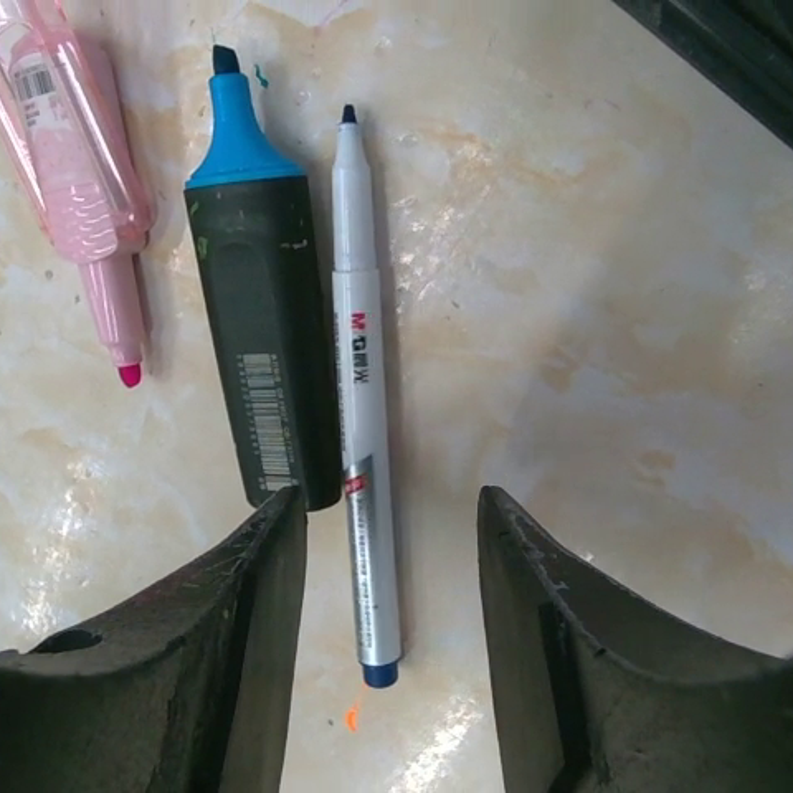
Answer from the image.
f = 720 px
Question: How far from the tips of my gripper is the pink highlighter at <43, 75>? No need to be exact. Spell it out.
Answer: twelve centimetres

